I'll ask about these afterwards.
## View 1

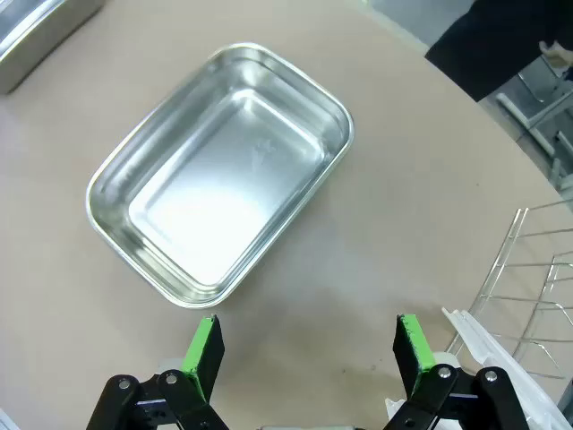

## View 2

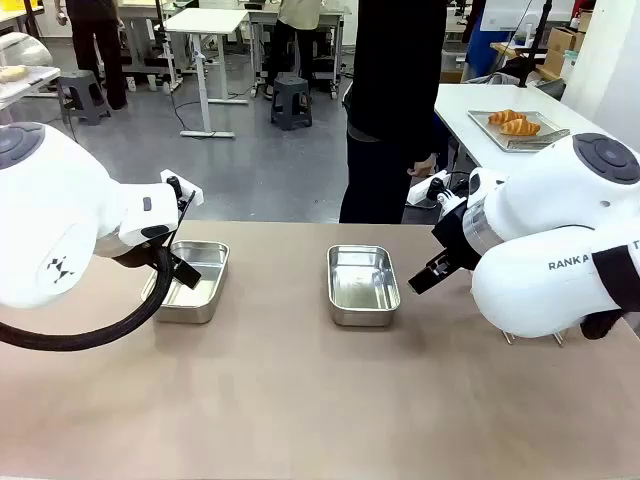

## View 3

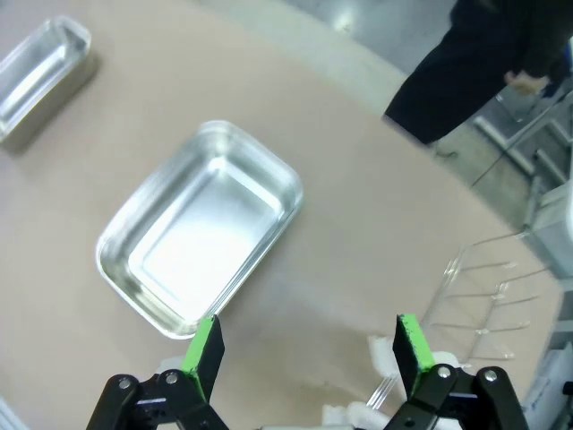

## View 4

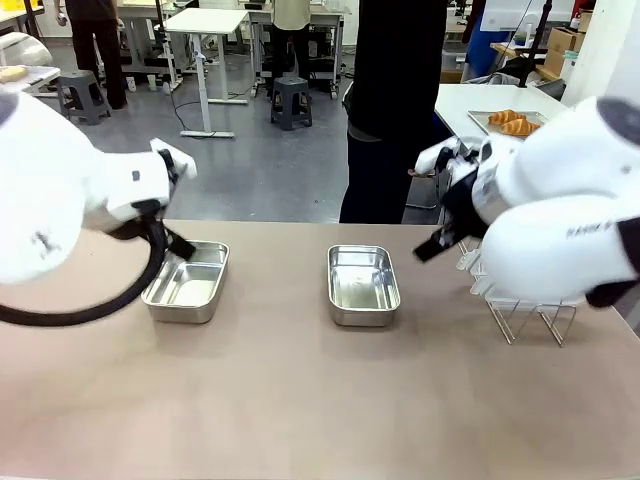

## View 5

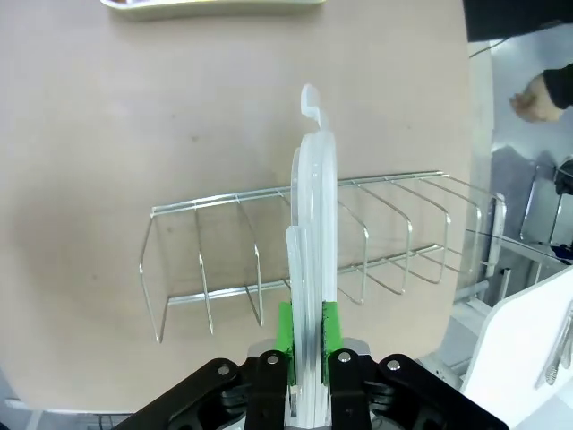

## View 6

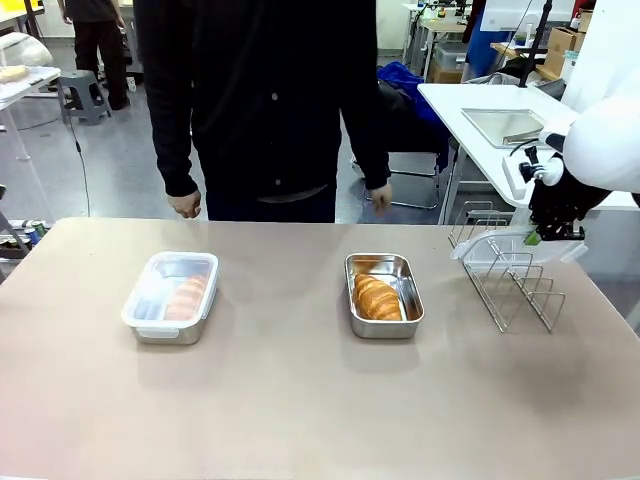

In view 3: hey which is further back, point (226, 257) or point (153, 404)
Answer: point (226, 257)
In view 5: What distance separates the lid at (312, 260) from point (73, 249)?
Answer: 249 mm
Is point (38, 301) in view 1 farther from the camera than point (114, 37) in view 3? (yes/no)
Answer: no
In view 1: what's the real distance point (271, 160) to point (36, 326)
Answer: 282 mm
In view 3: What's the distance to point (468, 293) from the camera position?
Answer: 312 mm
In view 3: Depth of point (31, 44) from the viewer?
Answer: 347 mm
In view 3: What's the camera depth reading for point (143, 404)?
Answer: 86 mm
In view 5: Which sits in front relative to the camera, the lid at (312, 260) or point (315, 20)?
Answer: the lid at (312, 260)
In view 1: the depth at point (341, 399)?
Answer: 235 mm
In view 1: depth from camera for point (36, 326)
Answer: 248 mm
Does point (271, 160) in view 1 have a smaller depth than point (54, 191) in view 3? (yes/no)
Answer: yes
